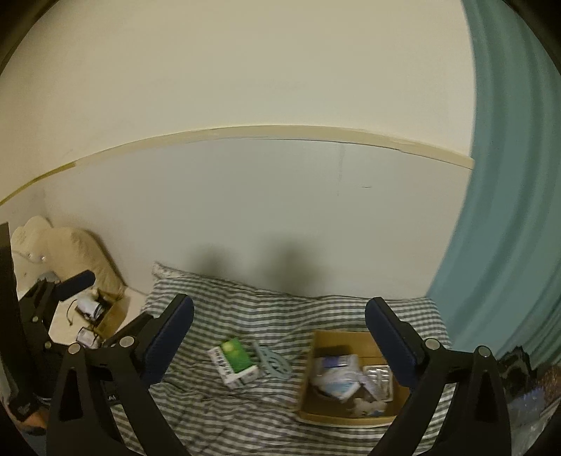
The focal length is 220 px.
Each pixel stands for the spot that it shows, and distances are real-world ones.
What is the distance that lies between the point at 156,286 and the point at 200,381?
0.338 meters

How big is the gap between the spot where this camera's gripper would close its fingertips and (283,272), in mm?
452

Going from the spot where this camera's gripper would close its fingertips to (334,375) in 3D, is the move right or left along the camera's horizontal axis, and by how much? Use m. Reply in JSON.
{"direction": "right", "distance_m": 0.101}

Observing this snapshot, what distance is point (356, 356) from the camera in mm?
356

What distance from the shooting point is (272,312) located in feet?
1.772

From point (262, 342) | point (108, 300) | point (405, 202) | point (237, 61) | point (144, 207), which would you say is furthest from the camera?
point (108, 300)

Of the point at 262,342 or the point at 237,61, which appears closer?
the point at 237,61

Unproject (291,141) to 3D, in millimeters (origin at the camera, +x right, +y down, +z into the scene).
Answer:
(23, -185, 406)

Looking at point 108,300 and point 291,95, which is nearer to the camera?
point 291,95

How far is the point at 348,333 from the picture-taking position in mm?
387

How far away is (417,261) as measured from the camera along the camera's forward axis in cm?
48.9

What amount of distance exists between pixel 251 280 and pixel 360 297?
0.320 m

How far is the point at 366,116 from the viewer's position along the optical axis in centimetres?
35.6

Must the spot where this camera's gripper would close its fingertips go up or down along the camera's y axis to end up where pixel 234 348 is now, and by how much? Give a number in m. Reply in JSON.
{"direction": "down", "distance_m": 0.208}

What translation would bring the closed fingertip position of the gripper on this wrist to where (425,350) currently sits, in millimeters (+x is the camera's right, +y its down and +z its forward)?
(53, 7, -70)

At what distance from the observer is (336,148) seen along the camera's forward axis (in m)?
0.397

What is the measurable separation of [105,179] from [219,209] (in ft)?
1.469

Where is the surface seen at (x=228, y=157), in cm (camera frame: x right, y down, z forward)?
(-11.3, -16.9, 44.4)

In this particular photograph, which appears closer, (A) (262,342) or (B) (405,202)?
(B) (405,202)

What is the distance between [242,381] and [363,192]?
475 millimetres

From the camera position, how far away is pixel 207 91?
1.221 feet

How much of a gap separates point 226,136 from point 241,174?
0.297 ft

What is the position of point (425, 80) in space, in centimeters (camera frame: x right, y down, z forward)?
(29.6, -31.5, 28.1)

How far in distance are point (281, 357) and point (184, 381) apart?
244mm

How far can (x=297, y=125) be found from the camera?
38.8cm

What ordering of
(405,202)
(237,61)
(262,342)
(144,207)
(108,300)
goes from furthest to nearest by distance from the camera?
1. (108,300)
2. (144,207)
3. (262,342)
4. (405,202)
5. (237,61)

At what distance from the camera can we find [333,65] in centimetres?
31.3
